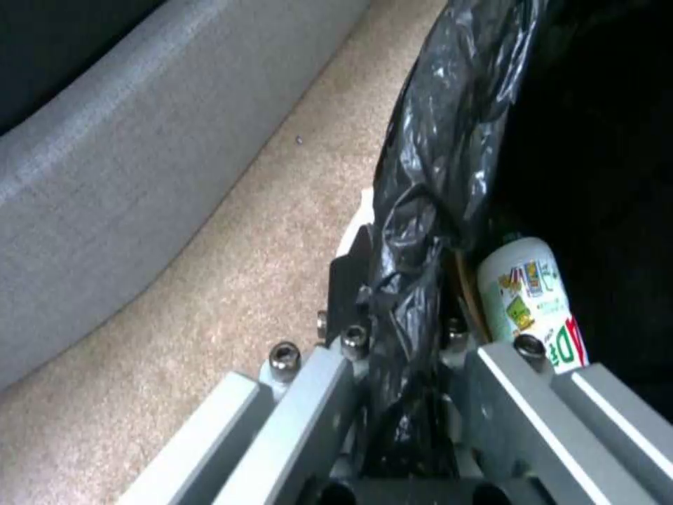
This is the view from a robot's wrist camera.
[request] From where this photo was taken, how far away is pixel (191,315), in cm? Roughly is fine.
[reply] About 41 cm from the camera.
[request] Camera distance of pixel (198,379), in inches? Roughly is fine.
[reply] Looks like 15 in.
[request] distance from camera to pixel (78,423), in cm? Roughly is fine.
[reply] 39 cm or so.
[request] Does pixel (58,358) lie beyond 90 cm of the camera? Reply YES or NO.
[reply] NO
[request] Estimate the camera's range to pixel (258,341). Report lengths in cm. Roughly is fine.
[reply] Estimated at 38 cm.
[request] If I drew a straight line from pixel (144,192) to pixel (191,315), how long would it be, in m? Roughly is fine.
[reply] I get 0.12 m.
